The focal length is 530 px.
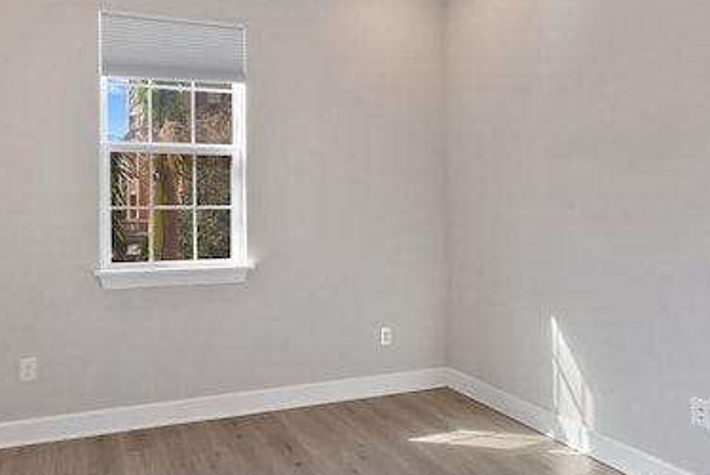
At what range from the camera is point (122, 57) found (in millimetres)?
2702

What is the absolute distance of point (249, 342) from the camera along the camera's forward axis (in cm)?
315

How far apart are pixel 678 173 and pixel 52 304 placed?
118 inches

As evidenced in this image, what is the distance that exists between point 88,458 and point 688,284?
2.81m

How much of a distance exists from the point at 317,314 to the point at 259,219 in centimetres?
71

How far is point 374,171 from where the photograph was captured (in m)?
3.53

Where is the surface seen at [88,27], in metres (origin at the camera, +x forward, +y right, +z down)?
(2.60, -1.43, -1.13)

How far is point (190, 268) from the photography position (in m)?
2.92

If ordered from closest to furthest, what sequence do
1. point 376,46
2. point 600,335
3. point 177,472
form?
1. point 177,472
2. point 600,335
3. point 376,46

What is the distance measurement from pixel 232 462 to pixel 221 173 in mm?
1580

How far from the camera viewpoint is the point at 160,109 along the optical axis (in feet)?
9.53

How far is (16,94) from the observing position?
8.01 ft

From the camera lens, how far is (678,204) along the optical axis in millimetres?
2521

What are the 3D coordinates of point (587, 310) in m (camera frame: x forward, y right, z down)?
(2.92, 1.12, 0.35)

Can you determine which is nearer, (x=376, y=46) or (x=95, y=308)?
(x=95, y=308)

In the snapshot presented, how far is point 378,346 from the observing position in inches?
142

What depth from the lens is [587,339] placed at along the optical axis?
292 centimetres

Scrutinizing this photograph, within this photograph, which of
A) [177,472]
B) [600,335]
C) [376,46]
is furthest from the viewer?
[376,46]

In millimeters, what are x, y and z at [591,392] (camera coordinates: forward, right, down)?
(2908, 1124, 751)

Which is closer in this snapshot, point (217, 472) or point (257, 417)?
point (217, 472)

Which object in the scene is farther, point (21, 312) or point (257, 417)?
point (257, 417)

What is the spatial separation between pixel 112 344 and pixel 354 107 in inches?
80.4

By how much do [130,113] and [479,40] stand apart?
219 cm
